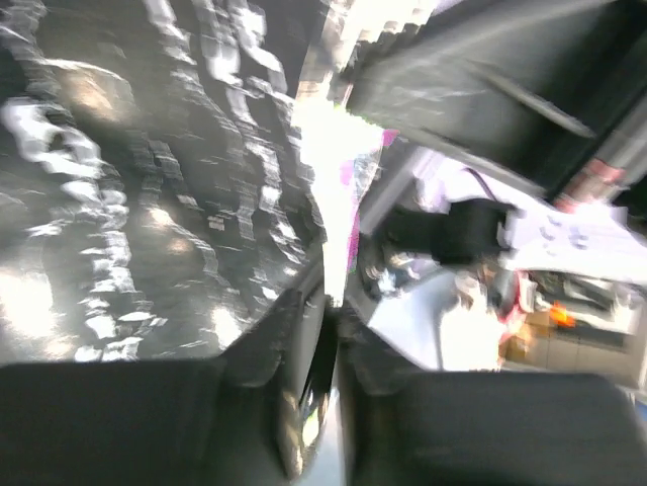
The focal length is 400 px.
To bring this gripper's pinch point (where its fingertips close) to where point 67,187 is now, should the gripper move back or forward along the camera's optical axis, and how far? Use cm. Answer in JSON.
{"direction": "forward", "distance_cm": 4.9}

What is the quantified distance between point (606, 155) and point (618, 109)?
1.3cm

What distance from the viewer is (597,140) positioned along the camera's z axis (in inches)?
4.68

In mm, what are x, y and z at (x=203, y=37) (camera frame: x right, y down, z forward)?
(-81, -138, 259)

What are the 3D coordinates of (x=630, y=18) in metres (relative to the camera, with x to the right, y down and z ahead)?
(0.081, -0.060, 0.104)

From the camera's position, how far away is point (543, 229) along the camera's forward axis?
1.368 feet

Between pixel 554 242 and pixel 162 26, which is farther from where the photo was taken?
pixel 554 242

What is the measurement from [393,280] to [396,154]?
0.575ft

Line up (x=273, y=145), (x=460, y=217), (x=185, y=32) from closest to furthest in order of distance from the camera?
1. (x=185, y=32)
2. (x=273, y=145)
3. (x=460, y=217)

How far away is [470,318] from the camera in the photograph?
80.0cm

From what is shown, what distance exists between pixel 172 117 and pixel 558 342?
4135mm

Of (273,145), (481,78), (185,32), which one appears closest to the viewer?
(481,78)

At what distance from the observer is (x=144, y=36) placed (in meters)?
0.225

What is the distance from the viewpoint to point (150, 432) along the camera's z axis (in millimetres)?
30

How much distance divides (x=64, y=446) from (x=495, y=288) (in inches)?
35.31

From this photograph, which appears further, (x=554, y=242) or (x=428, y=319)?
(x=428, y=319)

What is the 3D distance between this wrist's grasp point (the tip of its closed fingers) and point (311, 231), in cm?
24.1

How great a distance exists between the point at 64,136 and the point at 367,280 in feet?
1.173

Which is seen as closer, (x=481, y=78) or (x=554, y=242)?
(x=481, y=78)

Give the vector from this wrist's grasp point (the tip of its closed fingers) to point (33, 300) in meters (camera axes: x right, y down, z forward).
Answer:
(-0.140, 0.007, 0.041)

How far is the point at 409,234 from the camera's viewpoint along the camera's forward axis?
496 mm

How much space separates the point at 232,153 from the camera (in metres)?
0.291

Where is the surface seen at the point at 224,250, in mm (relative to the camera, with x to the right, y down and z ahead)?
(-75, 3, 294)

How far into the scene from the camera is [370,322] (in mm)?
520

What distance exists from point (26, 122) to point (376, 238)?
0.371 meters

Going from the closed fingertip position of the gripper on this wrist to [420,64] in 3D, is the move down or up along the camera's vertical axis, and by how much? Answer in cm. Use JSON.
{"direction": "up", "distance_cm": 6.2}

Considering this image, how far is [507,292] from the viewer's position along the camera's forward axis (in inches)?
33.05
